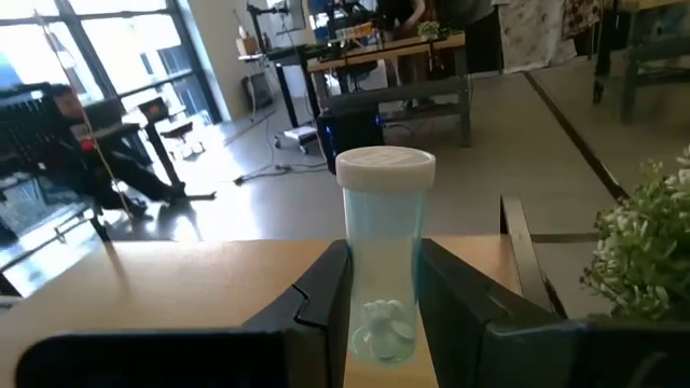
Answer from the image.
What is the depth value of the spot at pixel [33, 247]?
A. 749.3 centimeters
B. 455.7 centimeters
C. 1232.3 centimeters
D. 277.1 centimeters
D.
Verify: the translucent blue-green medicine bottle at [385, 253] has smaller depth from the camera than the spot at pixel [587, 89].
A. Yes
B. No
A.
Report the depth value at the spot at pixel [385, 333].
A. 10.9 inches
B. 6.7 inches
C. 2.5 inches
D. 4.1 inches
D.
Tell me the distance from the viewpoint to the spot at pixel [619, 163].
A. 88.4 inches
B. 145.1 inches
A.
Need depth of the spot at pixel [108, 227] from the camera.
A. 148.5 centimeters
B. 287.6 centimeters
B.
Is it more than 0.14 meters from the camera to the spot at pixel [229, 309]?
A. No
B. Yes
B.
